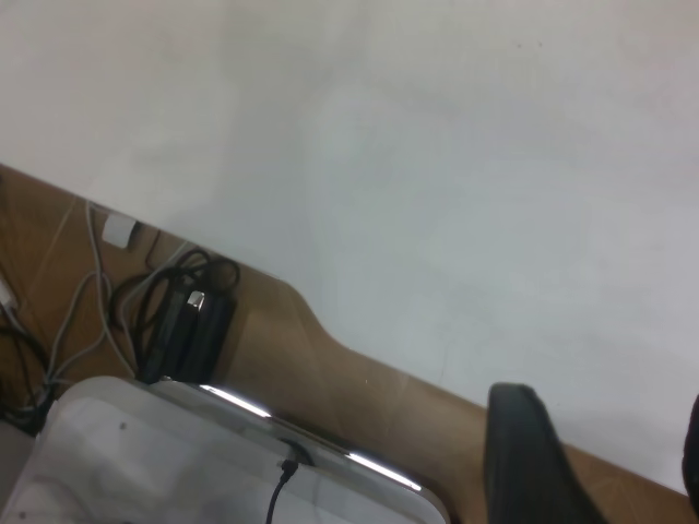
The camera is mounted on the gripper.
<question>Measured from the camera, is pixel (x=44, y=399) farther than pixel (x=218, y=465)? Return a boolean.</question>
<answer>true</answer>
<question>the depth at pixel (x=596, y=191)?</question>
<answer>roughly 42.4cm</answer>
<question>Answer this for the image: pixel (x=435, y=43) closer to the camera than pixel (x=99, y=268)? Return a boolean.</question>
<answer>true</answer>
